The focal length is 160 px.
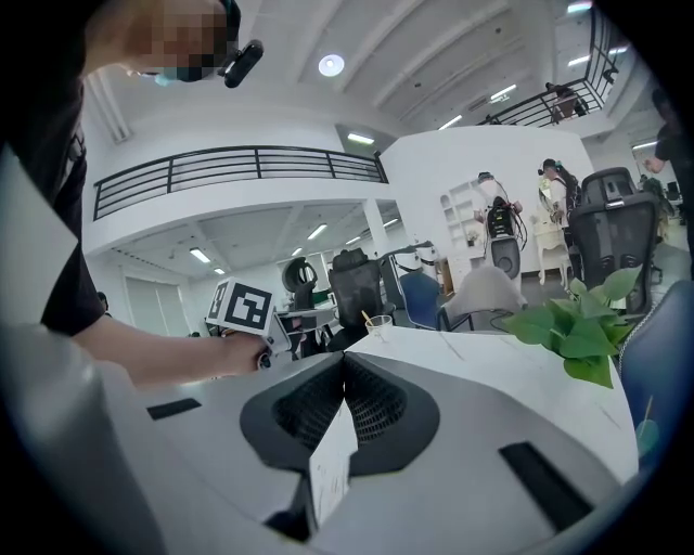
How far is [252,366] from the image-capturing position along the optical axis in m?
0.20

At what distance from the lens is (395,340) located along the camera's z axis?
50.5cm

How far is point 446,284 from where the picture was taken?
102.43 inches

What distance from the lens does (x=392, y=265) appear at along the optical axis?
2.64 m

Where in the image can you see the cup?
[377, 323]

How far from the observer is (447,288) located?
2606 mm

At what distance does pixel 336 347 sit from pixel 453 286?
2.38m

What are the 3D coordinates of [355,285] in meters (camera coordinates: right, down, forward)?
(0.066, 0.105, 1.476)

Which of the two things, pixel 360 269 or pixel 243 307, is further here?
pixel 360 269

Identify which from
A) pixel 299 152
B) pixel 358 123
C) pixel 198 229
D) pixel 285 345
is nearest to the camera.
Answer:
pixel 285 345

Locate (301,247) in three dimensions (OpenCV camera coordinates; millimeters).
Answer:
(-1759, -1013, 6111)

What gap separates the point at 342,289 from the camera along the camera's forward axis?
4.973 feet

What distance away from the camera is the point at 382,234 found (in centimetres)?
323.9

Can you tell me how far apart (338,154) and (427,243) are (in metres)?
2.67

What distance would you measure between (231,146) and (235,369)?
11.117 ft

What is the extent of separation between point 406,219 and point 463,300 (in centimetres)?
293.4

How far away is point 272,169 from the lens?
7.848 ft

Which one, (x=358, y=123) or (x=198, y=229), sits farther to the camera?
(x=358, y=123)
